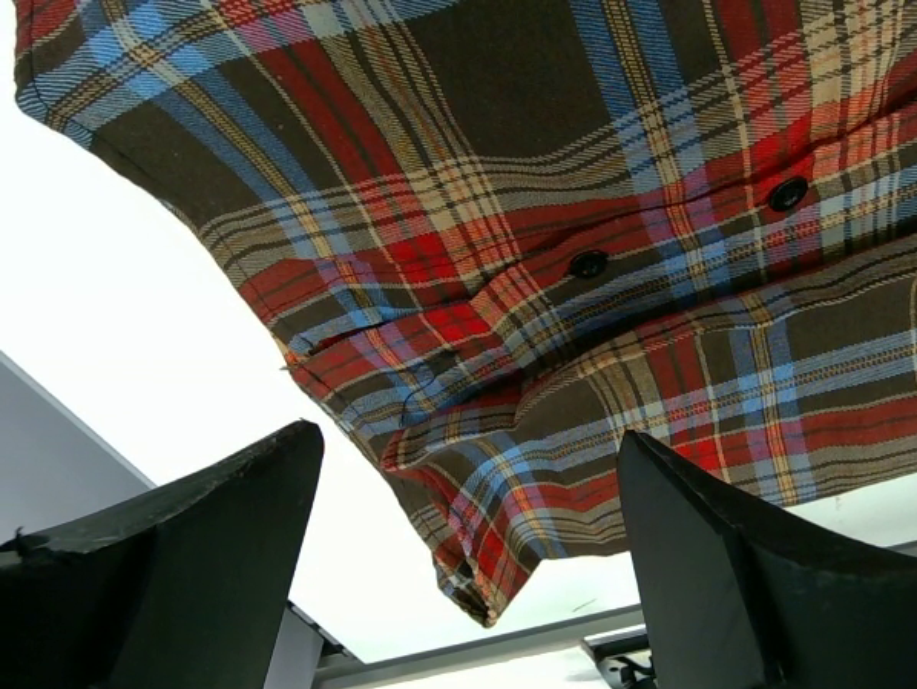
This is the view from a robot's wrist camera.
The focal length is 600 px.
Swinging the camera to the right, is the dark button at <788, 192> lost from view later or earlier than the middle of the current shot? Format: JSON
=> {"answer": "later"}
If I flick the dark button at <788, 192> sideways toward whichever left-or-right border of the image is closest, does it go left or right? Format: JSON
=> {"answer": "right"}
